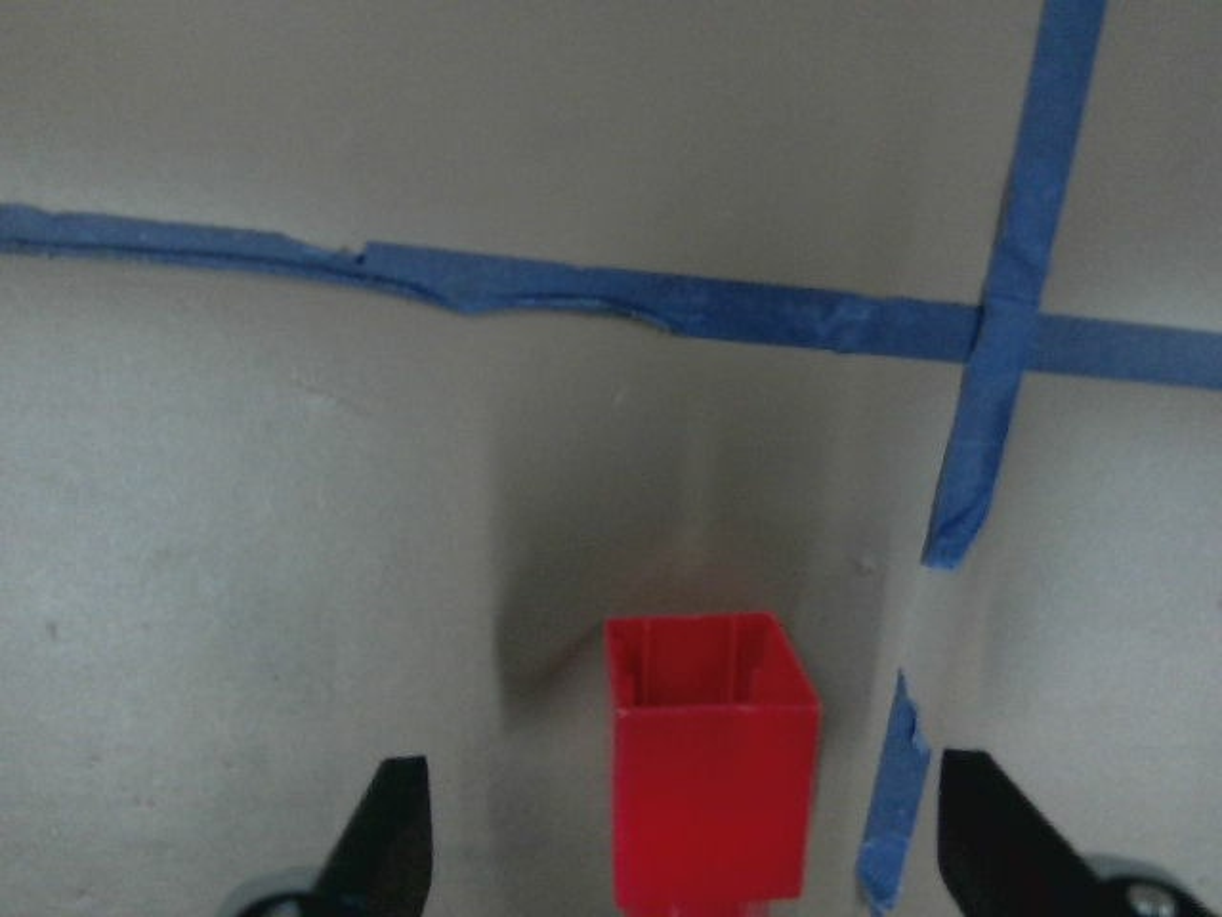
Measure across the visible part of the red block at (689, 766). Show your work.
Actual span ≈ 3.1 cm
Opposite edges: (615, 770), (813, 762)
Apparent span = √((813 − 615)² + (770 − 762)²) = 198 px
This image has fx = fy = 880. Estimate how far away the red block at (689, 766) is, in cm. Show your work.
Depth = focal length × actual span ÷ apparent span = 880 × 3.1 ÷ 198 = 13.8 cm
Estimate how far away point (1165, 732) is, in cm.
17.6
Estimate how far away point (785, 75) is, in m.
0.136
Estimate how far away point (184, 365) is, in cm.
14.3
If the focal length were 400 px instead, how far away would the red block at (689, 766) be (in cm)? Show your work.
Depth = focal length × actual span ÷ apparent span = 400 × 3.1 ÷ 198 = 6.3 cm
